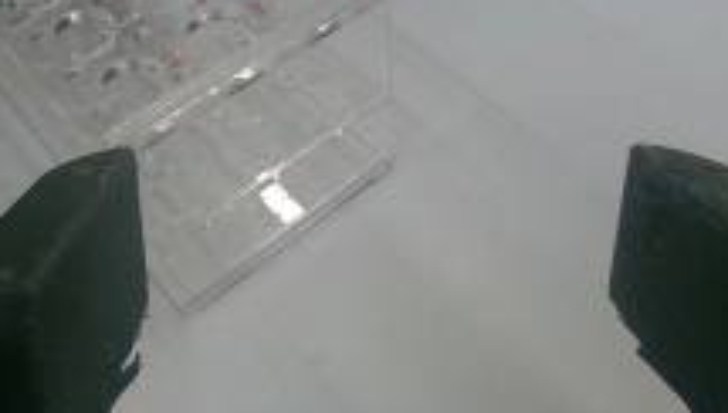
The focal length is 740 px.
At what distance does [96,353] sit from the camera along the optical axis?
0.082 m

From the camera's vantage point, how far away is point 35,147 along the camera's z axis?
245 millimetres

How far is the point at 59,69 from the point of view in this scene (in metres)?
0.170

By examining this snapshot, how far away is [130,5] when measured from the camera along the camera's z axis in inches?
7.10

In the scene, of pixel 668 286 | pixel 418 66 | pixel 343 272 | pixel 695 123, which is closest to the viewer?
pixel 668 286

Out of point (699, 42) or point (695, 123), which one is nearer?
point (695, 123)

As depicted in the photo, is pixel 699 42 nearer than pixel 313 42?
No

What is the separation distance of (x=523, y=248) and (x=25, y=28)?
147 millimetres

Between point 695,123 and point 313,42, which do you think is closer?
point 313,42

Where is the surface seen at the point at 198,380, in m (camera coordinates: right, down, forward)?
(-0.045, 0.047, 0.197)

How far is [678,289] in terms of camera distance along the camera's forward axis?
0.089 meters

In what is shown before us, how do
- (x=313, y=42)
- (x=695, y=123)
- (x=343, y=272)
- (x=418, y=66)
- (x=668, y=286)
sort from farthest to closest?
(x=418, y=66)
(x=695, y=123)
(x=343, y=272)
(x=313, y=42)
(x=668, y=286)

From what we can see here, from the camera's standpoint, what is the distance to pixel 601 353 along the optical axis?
0.647 feet

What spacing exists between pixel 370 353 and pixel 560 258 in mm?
61

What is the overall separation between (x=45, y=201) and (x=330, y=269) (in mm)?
135

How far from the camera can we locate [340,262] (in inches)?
8.50

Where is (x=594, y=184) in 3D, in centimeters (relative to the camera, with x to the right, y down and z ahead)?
(7.0, -0.7, 22.8)

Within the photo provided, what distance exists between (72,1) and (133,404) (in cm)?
10.6

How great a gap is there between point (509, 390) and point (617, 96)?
0.111m

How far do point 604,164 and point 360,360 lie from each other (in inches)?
3.88

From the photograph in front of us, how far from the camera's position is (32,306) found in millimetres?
67

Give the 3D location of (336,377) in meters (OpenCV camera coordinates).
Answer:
(-0.007, 0.046, 0.196)

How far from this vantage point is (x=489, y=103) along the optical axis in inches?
9.78
